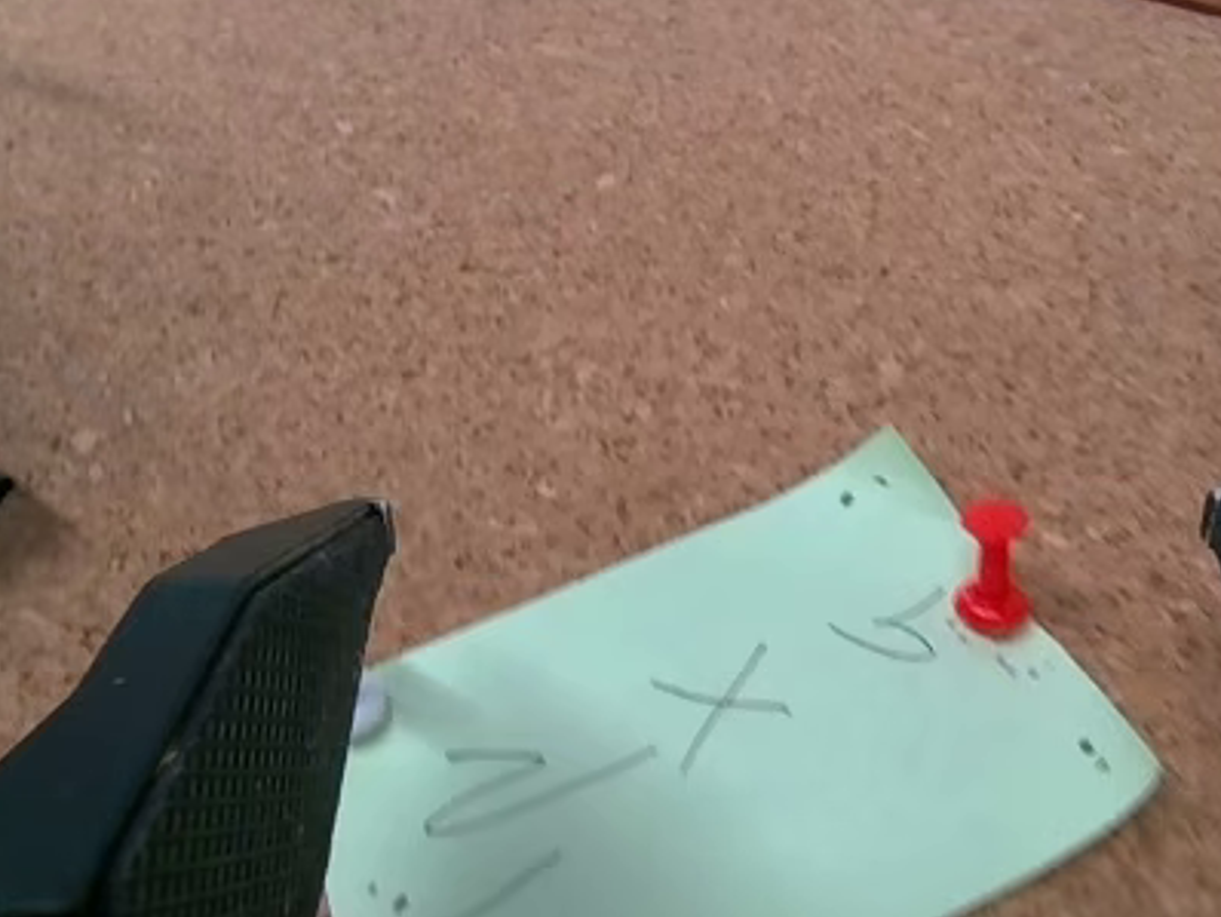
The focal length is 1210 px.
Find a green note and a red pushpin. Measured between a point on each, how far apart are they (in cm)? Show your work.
Green note: pixel (651, 801), depth ≈ 12.0 cm
Red pushpin: pixel (992, 602), depth ≈ 13.0 cm
Gap across the image ≈ 4.1 cm
Depth gap = 13.0 - 12.0 = 1.0 cm
Total distance = √(gap across the image² + depth gap²) = √(4.1² + 1.0²) = 4.2 cm
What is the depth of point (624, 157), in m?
0.20
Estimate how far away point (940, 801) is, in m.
0.12
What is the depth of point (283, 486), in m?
0.16
